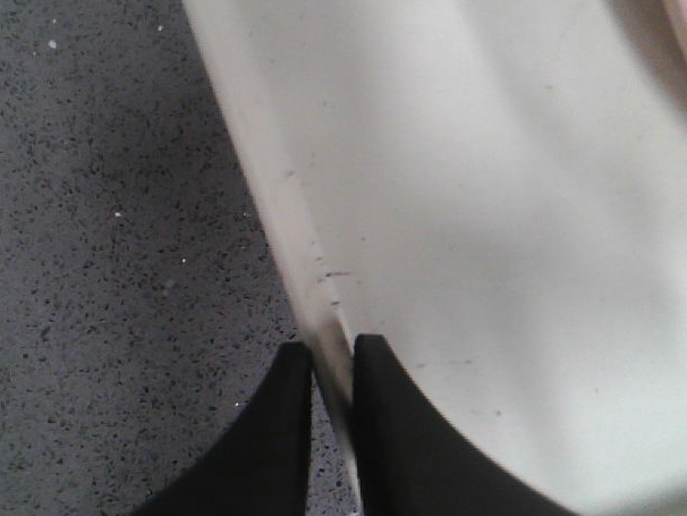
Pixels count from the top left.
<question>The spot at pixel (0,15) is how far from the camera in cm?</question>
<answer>25.5 cm</answer>
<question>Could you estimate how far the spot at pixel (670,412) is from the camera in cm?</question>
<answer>14.6 cm</answer>
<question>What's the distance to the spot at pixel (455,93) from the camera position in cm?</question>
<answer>15.5 cm</answer>
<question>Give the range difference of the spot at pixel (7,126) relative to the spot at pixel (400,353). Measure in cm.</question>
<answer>10.8 cm</answer>
